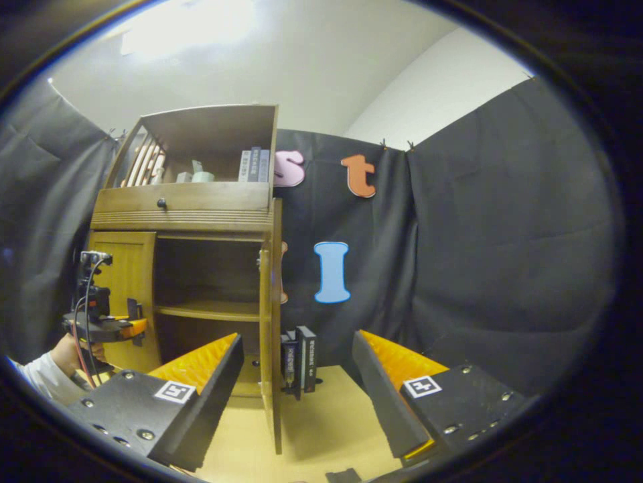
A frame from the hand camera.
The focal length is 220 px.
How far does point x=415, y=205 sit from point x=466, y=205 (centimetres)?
32.8 centimeters
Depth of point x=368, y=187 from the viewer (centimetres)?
107.6 centimeters
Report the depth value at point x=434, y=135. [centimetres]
99.5 centimeters
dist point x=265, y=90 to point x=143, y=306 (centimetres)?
236.0 centimeters
